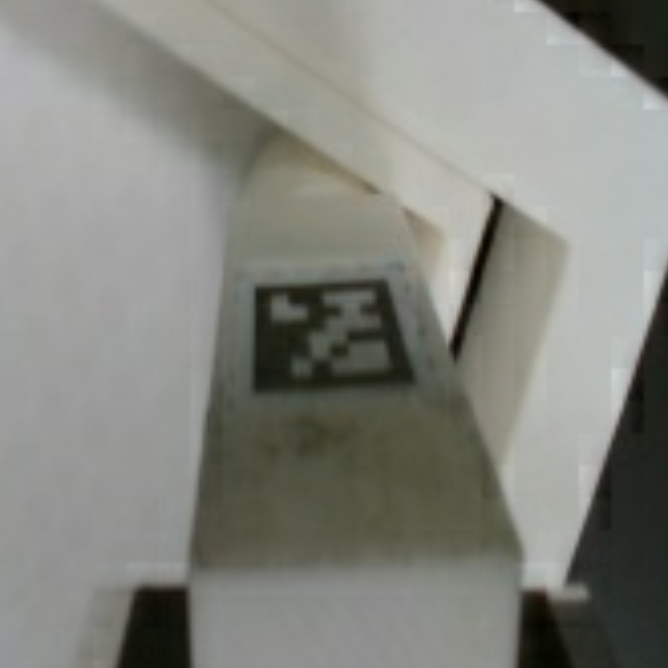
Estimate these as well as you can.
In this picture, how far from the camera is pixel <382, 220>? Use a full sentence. The distance between the lens and pixel <382, 220> is 11.2 cm.
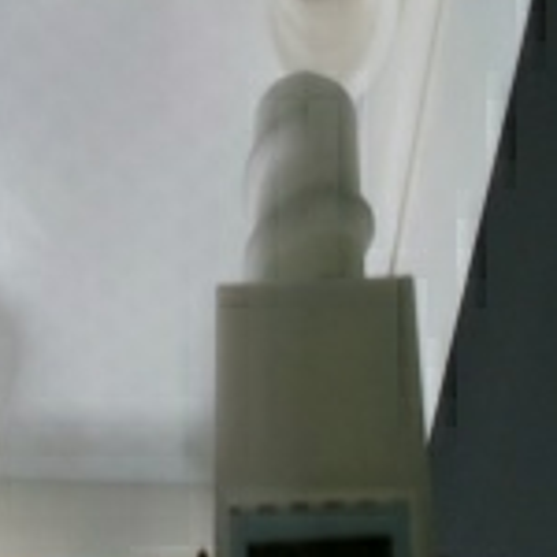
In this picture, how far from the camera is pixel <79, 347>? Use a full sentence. The distance between the lens and pixel <79, 347> is 20.3 cm.
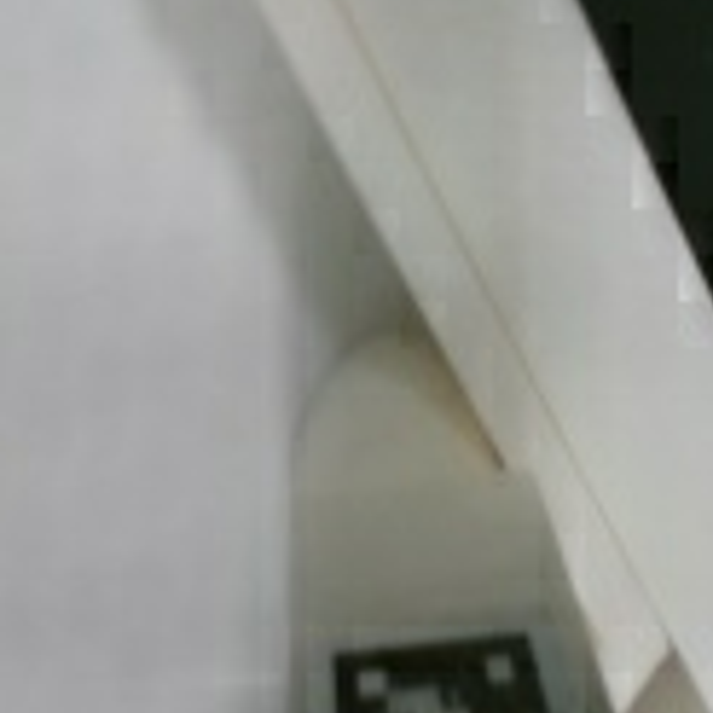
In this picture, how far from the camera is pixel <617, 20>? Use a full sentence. The distance between the lens and pixel <617, 20> is 13.6 cm.
